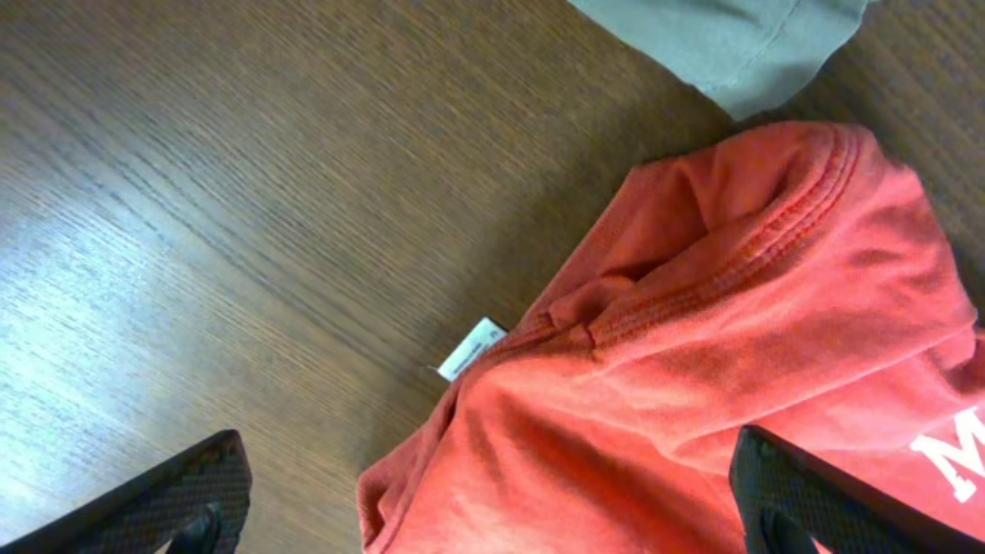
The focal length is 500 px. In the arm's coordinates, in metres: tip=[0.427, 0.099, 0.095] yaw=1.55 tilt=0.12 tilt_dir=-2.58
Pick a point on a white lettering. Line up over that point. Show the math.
White lettering: at (939, 451)
Going straight down, the gripper lands at: (511, 271)
Error right in the image ≈ 0.166 m
Error up in the image ≈ -0.063 m
Image right, in the arm's axes = (cos(yaw), sin(yaw)) = (cos(1.55), sin(1.55)) = (0.021, 1.000)
Image up, in the arm's axes = (-sin(yaw), cos(yaw)) = (-1.000, 0.021)
Move = error right × image right + error up × image up = 0.166 × (0.021, 1.000) + (-0.063) × (-1.000, 0.021) = (0.066, 0.165) m
New position = tip + move = (0.427, 0.099) + (0.066, 0.165) = (0.493, 0.264) m
Distance to move = √(0.066² + 0.165²) = 0.178 m
Lined up before moving (within 0.02 m)? 0.178 ≥ 0.02, so no
